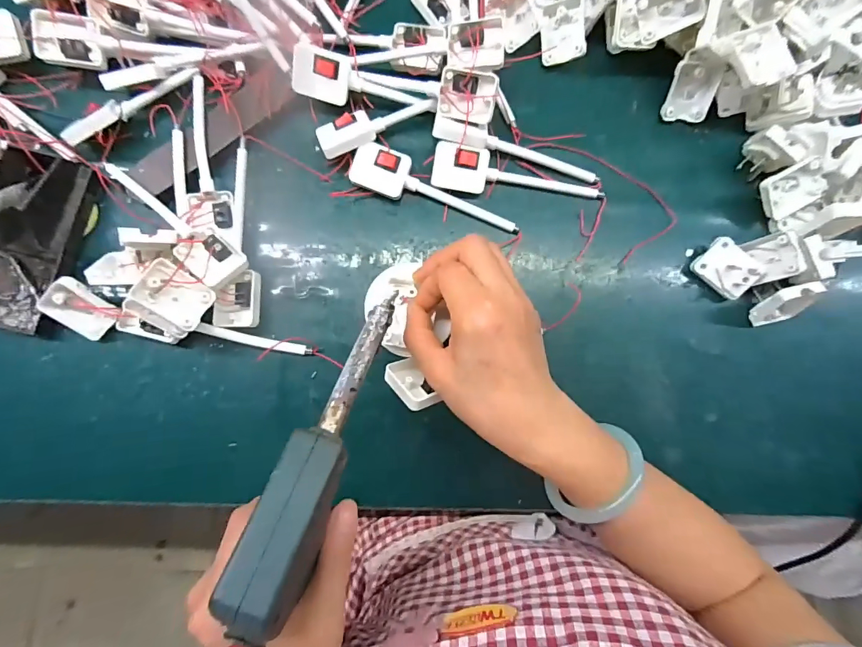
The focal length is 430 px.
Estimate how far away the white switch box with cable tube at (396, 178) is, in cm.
37.7
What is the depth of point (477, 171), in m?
0.367
